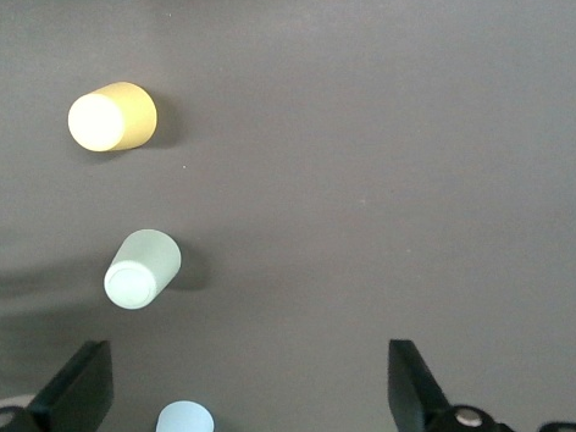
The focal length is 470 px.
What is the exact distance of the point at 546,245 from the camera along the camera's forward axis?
23.55 inches

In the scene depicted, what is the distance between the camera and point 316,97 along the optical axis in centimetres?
53.5

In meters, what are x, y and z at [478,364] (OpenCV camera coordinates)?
(0.253, 0.196, 0.642)

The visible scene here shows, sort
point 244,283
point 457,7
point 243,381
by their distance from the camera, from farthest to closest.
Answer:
point 243,381 > point 244,283 > point 457,7

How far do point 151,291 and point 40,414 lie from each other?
40.3 cm

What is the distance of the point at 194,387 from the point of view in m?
0.637

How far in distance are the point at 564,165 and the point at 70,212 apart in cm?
59.7

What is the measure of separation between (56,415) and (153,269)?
0.403m

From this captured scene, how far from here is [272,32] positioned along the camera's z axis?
20.21 inches

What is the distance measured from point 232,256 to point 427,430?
49.0 cm

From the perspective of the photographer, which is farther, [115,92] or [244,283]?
[244,283]

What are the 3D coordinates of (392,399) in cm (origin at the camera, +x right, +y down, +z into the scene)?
(3.2, 5.6, 14.7)

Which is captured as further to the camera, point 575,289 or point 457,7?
point 575,289

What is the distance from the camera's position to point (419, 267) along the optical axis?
0.600 m

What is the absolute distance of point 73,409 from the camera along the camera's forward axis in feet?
0.408

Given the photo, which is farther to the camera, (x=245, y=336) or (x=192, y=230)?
(x=245, y=336)

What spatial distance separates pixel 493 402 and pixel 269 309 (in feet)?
1.099

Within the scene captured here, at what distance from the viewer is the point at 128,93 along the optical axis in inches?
19.43

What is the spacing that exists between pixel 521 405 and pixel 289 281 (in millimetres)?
368

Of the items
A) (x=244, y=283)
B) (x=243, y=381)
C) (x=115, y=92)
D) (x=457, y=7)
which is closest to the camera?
(x=115, y=92)

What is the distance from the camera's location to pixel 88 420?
13.4cm

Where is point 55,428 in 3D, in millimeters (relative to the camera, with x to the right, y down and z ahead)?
(-57, 52, 116)

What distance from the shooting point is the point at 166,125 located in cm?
53.8
